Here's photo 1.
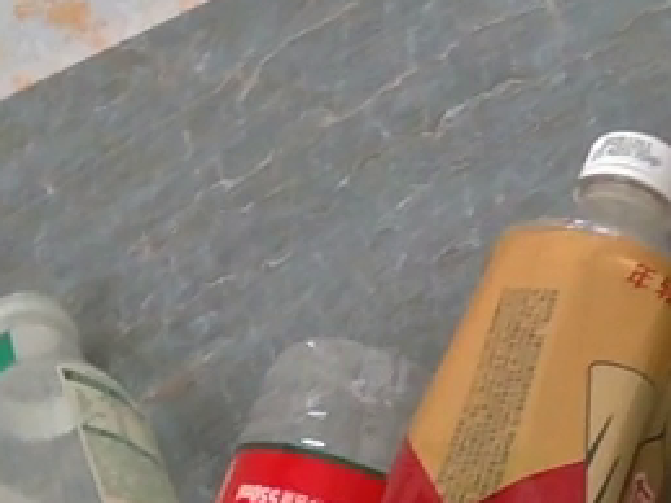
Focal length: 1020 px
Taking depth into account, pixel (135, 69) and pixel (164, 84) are 1.4 inches apart.
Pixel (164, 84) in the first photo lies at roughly 22.4 inches from the camera.
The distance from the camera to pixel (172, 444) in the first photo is 16.1 inches.
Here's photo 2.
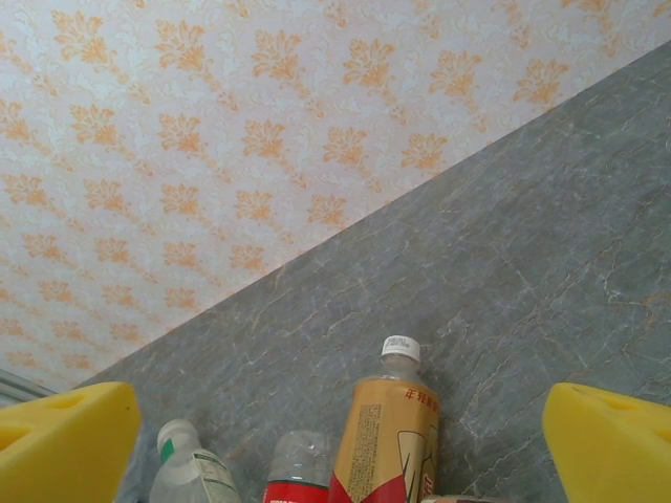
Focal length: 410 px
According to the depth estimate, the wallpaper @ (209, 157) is 19.1 inches from the camera.
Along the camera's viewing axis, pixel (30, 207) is 20.6 inches out.
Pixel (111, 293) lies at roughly 24.8 inches from the camera.
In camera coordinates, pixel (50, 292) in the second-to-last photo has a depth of 20.6 inches.
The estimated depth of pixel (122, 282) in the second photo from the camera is 24.3 inches.
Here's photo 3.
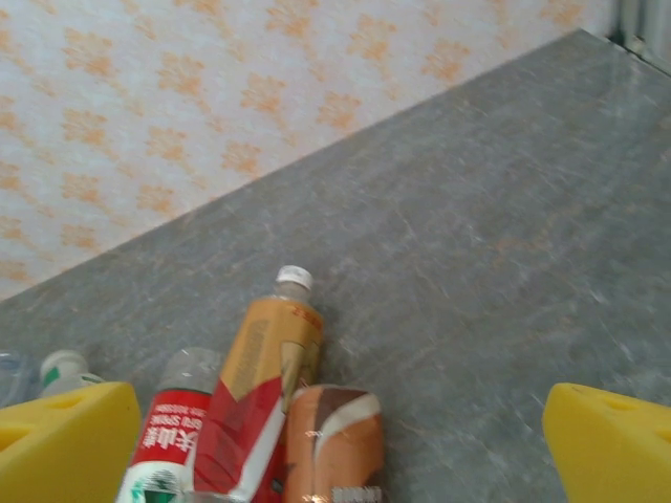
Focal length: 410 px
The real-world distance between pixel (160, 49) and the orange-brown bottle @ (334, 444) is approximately 17.2 inches.
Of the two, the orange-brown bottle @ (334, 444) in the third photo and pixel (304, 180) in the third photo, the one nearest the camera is the orange-brown bottle @ (334, 444) in the third photo.
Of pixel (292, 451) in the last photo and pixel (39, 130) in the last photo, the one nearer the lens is pixel (292, 451) in the last photo.
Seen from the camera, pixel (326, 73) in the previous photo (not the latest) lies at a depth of 16.9 inches.
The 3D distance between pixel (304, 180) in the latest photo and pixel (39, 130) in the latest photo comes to 12.8 inches.
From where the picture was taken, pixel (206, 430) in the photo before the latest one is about 18.4 inches away.
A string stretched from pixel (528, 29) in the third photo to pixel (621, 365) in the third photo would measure 15.8 inches.
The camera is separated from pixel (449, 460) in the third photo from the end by 9.5 inches.
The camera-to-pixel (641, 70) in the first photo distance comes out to 14.3 inches.
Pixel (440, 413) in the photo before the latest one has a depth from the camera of 12.5 inches.
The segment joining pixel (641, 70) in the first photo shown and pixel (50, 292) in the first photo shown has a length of 12.2 inches.
